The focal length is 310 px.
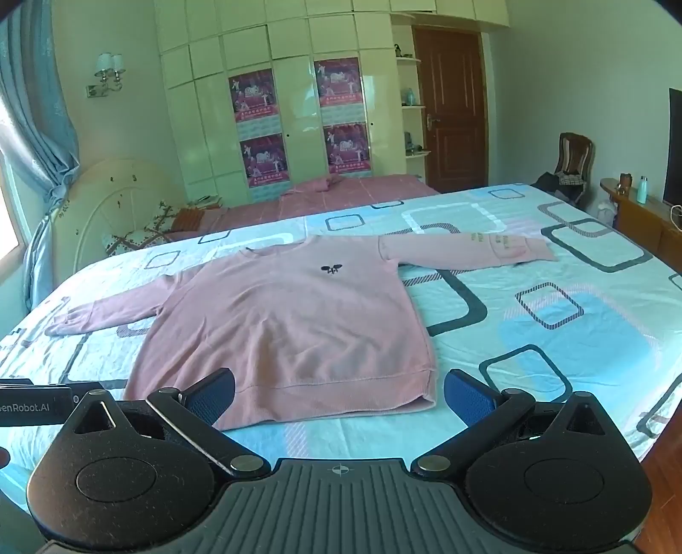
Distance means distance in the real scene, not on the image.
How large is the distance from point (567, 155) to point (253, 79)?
9.128ft

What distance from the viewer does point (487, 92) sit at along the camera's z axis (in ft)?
9.377

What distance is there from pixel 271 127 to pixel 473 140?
2308 millimetres

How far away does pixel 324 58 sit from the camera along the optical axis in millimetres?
2212

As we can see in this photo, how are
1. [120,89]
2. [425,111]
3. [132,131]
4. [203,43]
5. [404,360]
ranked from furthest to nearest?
1. [425,111]
2. [203,43]
3. [132,131]
4. [120,89]
5. [404,360]

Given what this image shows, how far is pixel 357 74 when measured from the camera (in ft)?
7.634

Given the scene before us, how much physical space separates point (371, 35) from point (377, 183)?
152.0 cm

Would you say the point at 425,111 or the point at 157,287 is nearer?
the point at 157,287

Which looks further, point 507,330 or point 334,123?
point 334,123

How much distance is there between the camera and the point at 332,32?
2076 millimetres

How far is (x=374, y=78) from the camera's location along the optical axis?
235.9 centimetres

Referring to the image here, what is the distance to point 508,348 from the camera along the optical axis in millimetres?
414

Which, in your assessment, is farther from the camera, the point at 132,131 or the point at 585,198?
the point at 585,198

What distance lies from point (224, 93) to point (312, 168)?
1.091 meters

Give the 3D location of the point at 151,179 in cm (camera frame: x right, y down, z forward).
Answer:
(-138.8, -85.2, 194.0)

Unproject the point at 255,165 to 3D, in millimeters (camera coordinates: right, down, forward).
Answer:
(-765, -1181, 2668)

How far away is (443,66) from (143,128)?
3.030 meters

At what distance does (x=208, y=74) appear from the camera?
7.001 ft

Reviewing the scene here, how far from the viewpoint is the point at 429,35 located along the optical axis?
8.178 feet

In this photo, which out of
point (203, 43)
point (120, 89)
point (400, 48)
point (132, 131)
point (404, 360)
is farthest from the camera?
point (400, 48)

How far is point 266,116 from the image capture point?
8.014ft

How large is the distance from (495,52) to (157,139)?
11.869ft

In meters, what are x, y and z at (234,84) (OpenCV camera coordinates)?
(-0.920, -1.836, 2.233)
